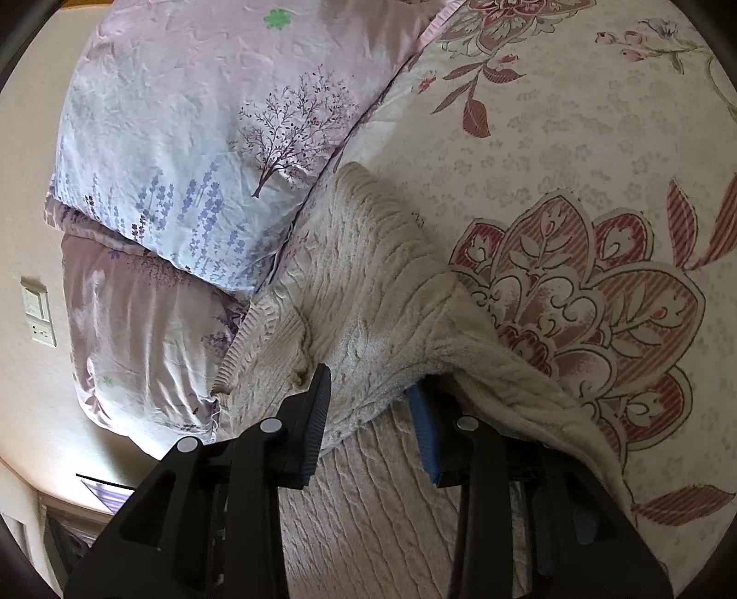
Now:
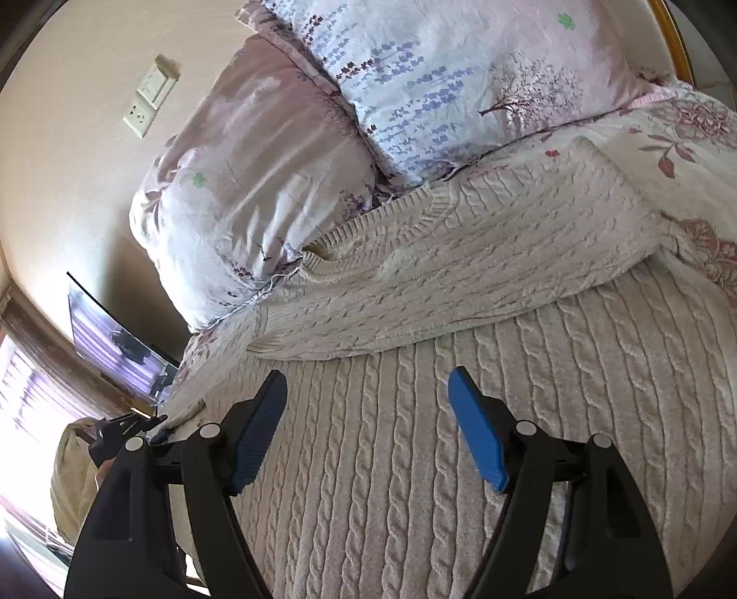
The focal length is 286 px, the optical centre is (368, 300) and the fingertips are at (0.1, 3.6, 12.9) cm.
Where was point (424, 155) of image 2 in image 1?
[237, 268]
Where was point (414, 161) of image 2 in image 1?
[235, 278]
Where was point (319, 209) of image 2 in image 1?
[197, 363]
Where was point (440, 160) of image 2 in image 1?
[254, 262]
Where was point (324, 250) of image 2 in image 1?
[226, 387]
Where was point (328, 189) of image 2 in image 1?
[191, 343]
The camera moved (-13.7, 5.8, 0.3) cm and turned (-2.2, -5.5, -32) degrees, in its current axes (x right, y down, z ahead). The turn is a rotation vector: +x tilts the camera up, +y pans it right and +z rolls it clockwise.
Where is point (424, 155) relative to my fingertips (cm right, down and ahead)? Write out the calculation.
In image 1: (237, 268)
Lens distortion: too large to triangulate
Depth by eye ≈ 29.1 cm
Right of the camera ≈ 6.5 cm
Down from the camera ≈ -16.5 cm
Offset = (right, down, depth) - fingertips = (6.5, -16.5, 29.1) - (0.1, 3.6, 12.9) = (6.4, -20.1, 16.2) cm
If I closed now, would that point be between the fingertips? no
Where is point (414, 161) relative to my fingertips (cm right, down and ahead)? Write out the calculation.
In image 1: (235, 278)
Lens distortion: too large to triangulate
Depth by eye ≈ 30.1 cm
Right of the camera ≈ 5.4 cm
Down from the camera ≈ -16.1 cm
Offset = (right, down, depth) - fingertips = (5.4, -16.1, 30.1) - (0.1, 3.6, 12.9) = (5.3, -19.7, 17.2) cm
If I closed now, would that point be between the fingertips? no
